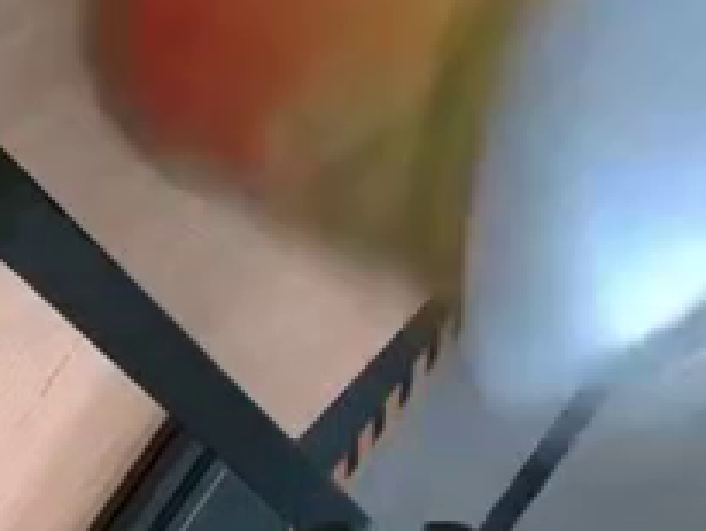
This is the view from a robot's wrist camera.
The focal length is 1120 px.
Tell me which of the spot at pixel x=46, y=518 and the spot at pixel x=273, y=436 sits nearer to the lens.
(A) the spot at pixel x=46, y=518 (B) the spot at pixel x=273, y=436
B

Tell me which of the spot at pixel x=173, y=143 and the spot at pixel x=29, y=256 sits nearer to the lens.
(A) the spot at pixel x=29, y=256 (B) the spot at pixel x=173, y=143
A

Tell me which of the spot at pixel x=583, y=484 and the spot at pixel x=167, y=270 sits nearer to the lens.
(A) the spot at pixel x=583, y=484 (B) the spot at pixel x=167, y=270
B

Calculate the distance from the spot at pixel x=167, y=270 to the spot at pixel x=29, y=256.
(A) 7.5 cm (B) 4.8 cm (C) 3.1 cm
B

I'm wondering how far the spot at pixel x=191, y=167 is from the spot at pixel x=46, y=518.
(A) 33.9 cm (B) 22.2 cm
B

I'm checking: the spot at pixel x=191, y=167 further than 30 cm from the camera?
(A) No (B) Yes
A

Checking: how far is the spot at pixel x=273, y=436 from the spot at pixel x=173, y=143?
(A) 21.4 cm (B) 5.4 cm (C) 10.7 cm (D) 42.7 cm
B

